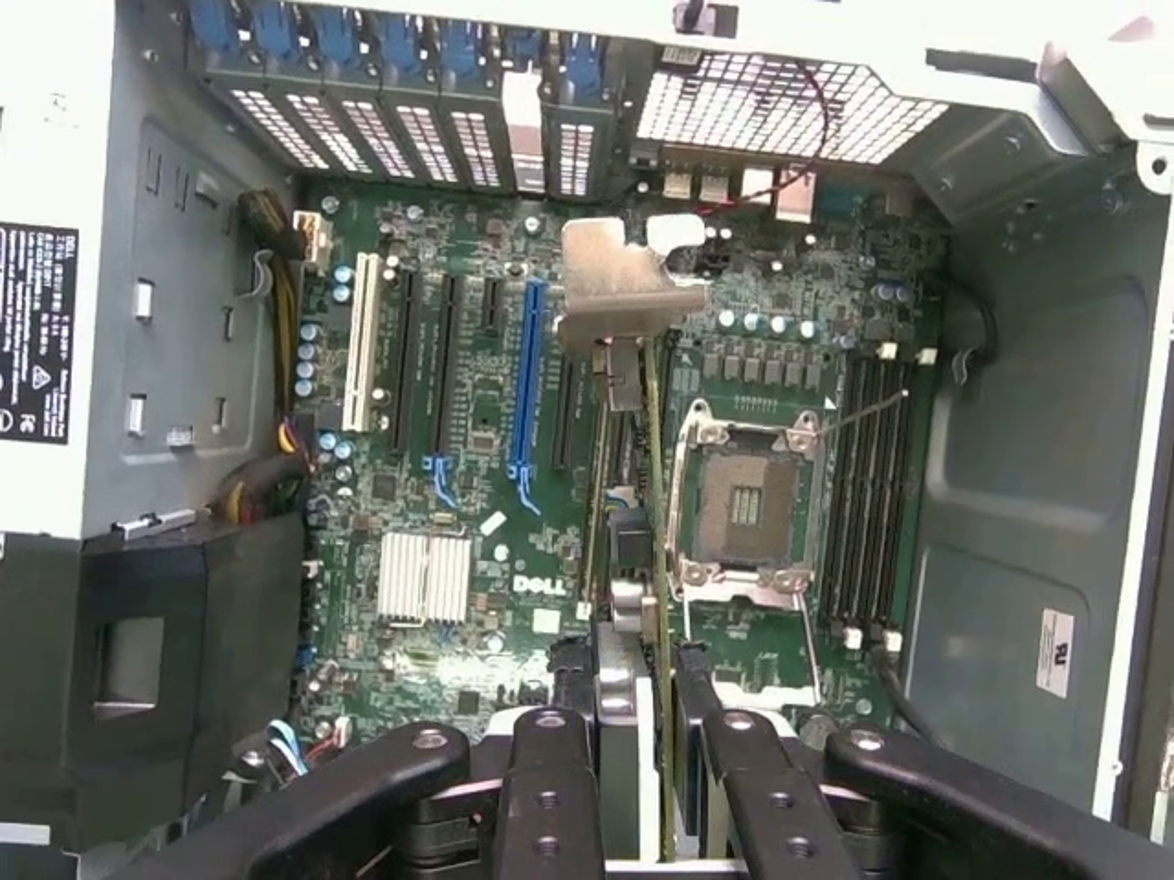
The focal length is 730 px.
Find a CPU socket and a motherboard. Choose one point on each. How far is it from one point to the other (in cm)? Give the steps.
CPU socket: pixel (736, 536), depth ≈ 36.4 cm
Motherboard: pixel (463, 462), depth ≈ 36.0 cm
Difference across the image ≈ 14.2 cm
Depth difference = 36.4 - 36.0 = 0.4 cm
Distance = sqrt(difference across the image^2 + depth difference^2) = sqrt(14.2^2 + 0.4^2) = 14.2 cm
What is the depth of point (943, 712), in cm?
33.2
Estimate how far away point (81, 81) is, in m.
0.211
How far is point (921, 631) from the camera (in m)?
0.359
